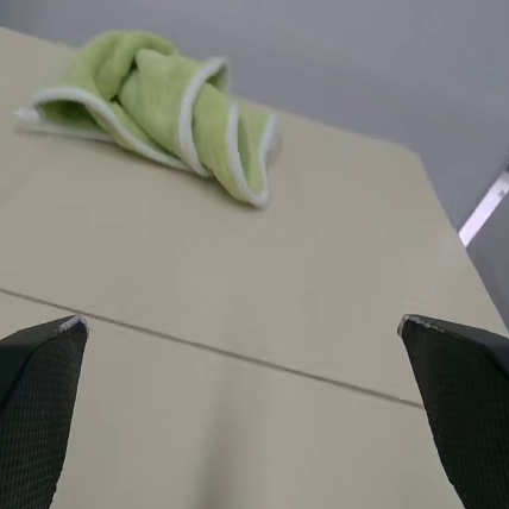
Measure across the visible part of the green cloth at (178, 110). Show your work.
Actual size: about 17.2 cm
Edge pixels: (67, 73), (273, 143)
Size in pixels = sqrt((273 - 67)^2 + (143 - 73)^2) = 218 px
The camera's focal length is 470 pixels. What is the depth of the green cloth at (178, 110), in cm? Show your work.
Depth = focal length * actual size / size in pixels = 470 * 17.2 / 218 = 37.1 cm
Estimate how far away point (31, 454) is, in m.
0.070
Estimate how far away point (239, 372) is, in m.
0.234
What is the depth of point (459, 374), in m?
0.080
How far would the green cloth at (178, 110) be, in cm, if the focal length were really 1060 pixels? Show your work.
Depth = focal length * actual size / size in pixels = 1060 * 17.2 / 218 = 83.6 cm
